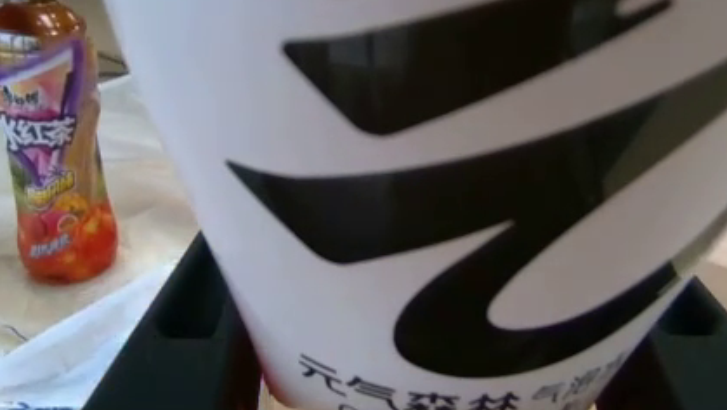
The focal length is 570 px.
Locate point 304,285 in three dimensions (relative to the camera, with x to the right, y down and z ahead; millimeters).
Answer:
(-6, 9, 63)

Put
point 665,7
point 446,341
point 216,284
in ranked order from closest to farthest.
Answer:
1. point 665,7
2. point 446,341
3. point 216,284

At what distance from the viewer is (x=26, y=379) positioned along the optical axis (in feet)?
0.967

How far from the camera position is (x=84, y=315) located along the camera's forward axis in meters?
0.316

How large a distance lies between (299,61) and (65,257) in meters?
0.414

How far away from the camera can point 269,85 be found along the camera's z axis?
0.047m

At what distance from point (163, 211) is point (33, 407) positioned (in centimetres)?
21.6

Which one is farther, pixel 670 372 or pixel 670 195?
pixel 670 372

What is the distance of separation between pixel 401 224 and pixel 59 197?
0.390 metres

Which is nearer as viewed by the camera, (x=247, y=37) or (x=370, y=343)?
(x=247, y=37)

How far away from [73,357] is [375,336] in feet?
0.974

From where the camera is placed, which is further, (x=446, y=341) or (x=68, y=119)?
(x=68, y=119)

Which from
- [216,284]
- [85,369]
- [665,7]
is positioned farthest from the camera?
[85,369]

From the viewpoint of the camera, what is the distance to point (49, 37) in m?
0.338

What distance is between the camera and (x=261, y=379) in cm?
9.5

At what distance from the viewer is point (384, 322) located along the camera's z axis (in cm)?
6.3

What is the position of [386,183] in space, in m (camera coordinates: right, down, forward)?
(0.002, -0.002, 0.050)

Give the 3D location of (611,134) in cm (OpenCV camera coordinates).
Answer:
(2.0, -0.6, 4.6)

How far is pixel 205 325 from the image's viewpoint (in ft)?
0.285

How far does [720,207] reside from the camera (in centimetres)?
5.4

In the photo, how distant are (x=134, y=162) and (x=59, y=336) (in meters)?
0.191

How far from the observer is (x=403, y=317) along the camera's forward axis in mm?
61

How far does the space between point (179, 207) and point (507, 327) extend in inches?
18.18
